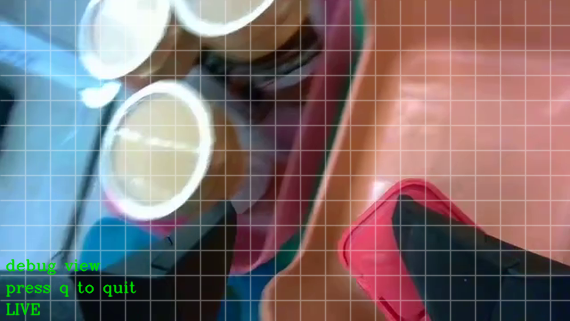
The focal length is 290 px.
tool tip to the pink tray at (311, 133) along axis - 4 cm
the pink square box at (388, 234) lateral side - right
